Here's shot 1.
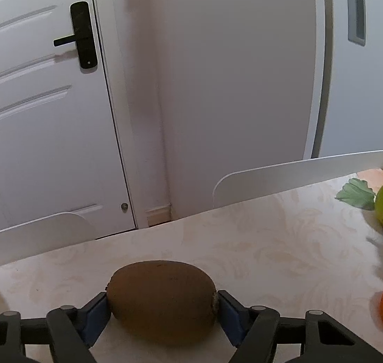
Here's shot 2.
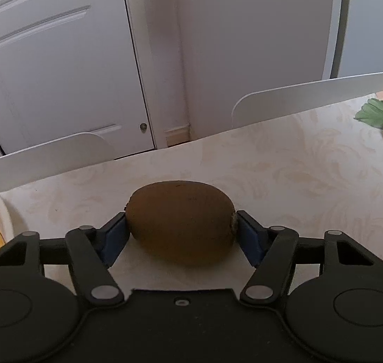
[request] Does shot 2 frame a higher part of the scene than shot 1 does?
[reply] no
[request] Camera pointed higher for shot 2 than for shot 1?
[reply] no
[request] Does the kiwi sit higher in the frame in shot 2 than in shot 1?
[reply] yes
